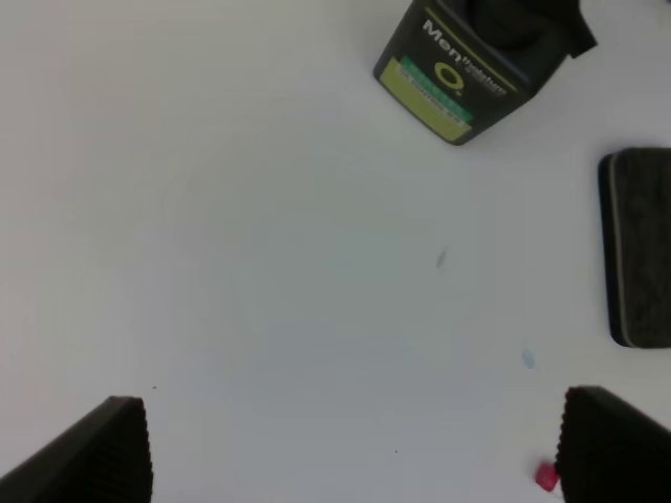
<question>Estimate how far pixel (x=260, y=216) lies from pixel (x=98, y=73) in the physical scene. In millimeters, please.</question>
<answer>Approx. 107mm</answer>
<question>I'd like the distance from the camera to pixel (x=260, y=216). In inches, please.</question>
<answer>Approx. 12.9in</answer>
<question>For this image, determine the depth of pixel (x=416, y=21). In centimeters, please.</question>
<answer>Approx. 27.5cm</answer>
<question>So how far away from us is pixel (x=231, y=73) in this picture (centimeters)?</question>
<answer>Approx. 33.4cm</answer>
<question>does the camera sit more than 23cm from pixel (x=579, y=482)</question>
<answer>No</answer>
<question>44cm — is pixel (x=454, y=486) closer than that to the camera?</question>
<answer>Yes</answer>
